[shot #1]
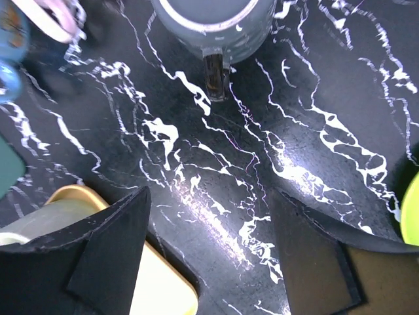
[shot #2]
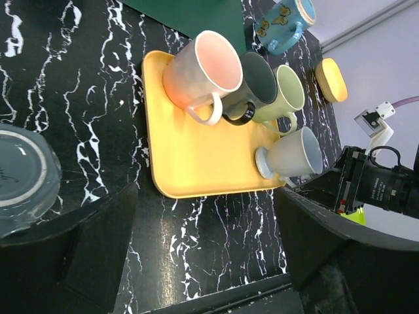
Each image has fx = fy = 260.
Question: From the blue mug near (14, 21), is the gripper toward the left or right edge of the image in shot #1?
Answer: right

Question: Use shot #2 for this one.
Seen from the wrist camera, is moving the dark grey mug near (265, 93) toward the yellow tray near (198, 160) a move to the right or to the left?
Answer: left

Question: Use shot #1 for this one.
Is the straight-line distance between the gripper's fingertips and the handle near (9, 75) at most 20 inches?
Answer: Yes

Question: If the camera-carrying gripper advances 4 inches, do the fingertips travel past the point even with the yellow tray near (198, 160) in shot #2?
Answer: No

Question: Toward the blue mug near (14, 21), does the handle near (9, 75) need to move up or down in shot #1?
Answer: up

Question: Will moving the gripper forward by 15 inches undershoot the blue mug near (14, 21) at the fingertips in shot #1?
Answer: No

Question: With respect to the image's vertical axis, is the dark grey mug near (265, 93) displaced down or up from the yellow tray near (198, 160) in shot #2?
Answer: up

